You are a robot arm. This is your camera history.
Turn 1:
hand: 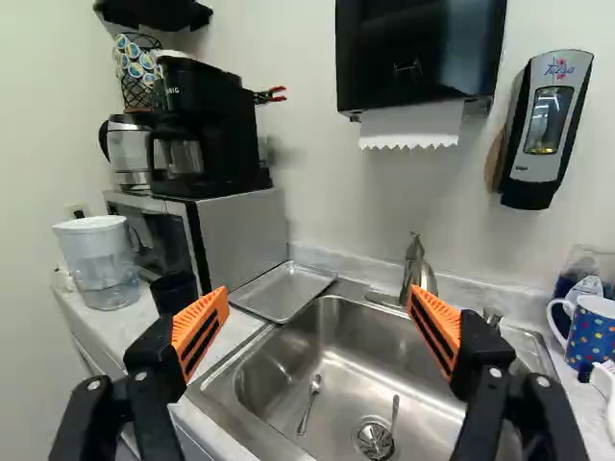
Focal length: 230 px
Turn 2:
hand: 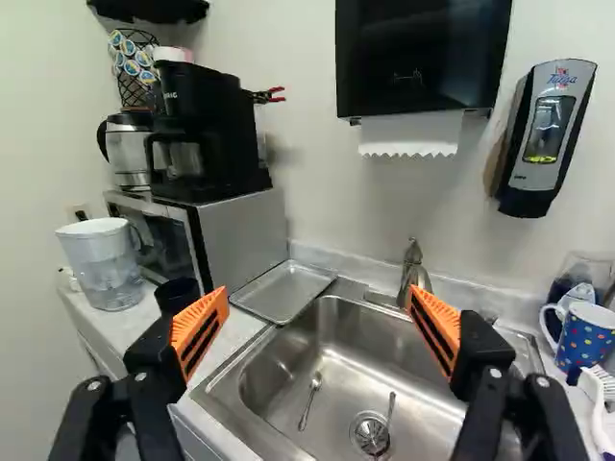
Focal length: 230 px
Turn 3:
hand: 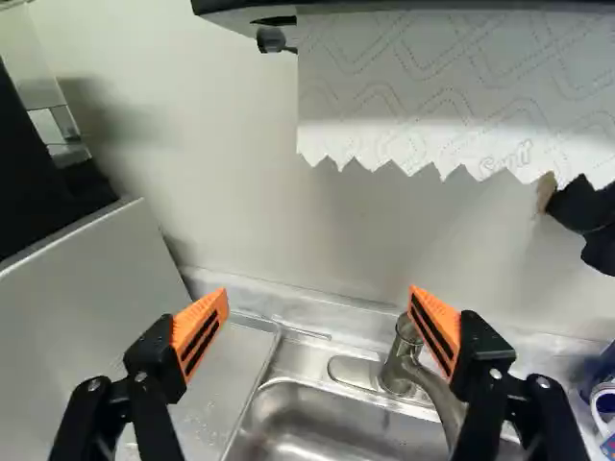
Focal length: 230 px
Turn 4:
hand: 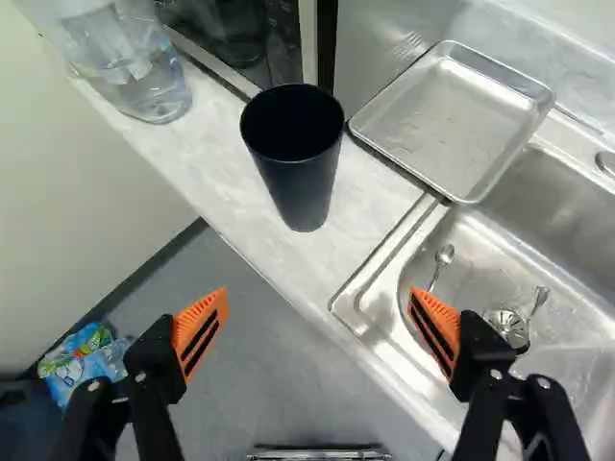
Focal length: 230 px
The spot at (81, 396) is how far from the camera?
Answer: roughly 92 mm
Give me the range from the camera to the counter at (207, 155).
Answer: roughly 380 mm
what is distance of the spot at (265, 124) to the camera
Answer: roughly 217 mm
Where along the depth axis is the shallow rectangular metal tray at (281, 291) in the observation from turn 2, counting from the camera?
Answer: roughly 773 mm
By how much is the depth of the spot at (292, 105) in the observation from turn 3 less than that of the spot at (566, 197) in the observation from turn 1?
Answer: 195 mm
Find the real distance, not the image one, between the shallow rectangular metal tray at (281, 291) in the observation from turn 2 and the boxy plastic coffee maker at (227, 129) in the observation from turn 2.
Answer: roughly 517 mm
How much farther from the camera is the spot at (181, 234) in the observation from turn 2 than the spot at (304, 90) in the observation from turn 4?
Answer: 388 mm
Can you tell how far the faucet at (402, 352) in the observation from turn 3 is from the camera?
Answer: roughly 362 mm
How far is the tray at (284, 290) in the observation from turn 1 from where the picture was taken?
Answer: roughly 762 mm
